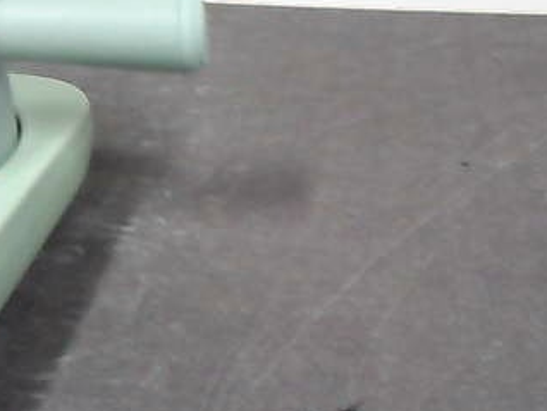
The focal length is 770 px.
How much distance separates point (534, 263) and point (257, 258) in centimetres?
13.1

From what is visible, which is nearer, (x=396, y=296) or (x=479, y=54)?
(x=396, y=296)

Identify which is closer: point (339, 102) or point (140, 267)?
point (140, 267)

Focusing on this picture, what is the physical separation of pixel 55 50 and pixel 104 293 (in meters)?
0.104

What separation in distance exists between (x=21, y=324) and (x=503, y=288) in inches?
8.20

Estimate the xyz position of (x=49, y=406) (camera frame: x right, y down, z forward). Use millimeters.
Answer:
(-81, 73, 285)

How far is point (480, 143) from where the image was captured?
468 millimetres

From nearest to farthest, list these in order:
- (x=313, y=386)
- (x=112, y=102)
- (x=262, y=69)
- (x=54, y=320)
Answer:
1. (x=313, y=386)
2. (x=54, y=320)
3. (x=112, y=102)
4. (x=262, y=69)

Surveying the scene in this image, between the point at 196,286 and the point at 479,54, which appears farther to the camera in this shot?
the point at 479,54

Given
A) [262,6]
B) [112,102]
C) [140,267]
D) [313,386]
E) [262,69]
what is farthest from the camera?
[262,6]

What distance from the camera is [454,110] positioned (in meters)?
0.511

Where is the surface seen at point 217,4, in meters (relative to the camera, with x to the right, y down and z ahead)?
(-0.049, -0.178, 0.705)

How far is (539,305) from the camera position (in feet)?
1.091

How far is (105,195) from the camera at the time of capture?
0.417 m

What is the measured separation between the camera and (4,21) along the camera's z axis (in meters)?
0.304

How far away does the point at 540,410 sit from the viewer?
0.279m

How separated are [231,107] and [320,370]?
257 mm

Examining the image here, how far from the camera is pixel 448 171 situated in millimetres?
439

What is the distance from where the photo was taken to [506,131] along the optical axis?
0.483m

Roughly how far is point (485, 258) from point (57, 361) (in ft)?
0.647

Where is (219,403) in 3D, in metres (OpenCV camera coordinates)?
(-0.020, 0.073, 0.285)

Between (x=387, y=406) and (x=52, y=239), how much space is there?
0.186 metres

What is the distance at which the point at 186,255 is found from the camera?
36.9 centimetres
